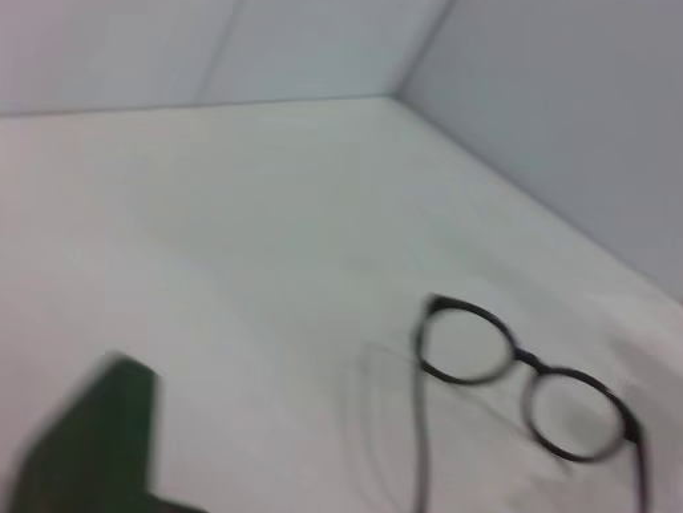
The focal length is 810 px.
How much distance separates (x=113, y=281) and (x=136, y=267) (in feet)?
0.07

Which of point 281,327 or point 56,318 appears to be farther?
point 281,327

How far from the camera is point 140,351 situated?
397mm

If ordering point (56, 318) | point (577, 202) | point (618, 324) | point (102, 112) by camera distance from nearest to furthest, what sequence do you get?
point (56, 318) → point (102, 112) → point (618, 324) → point (577, 202)

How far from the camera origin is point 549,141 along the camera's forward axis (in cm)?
90.6

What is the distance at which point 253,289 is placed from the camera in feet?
1.62

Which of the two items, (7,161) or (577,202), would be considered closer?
(7,161)

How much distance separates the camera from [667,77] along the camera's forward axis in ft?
2.76

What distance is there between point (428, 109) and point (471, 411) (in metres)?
0.53

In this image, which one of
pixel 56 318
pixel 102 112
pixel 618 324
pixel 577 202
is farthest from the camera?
pixel 577 202

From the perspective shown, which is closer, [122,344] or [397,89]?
[122,344]

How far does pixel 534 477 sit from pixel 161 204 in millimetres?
286

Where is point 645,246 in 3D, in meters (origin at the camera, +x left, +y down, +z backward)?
(-0.322, -0.011, -0.880)

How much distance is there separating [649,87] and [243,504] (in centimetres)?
67.5

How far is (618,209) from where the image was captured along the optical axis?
0.89 metres

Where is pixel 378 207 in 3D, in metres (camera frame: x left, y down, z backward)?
(-0.032, -0.043, -0.708)

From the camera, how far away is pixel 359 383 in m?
0.47

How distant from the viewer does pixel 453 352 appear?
0.56m

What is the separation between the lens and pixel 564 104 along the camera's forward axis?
2.928 feet

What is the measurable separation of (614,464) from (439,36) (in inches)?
22.10

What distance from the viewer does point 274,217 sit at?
1.931 feet

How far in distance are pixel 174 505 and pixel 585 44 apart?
71.4cm

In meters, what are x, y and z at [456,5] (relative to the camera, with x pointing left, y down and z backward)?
(-0.130, -0.285, -0.928)
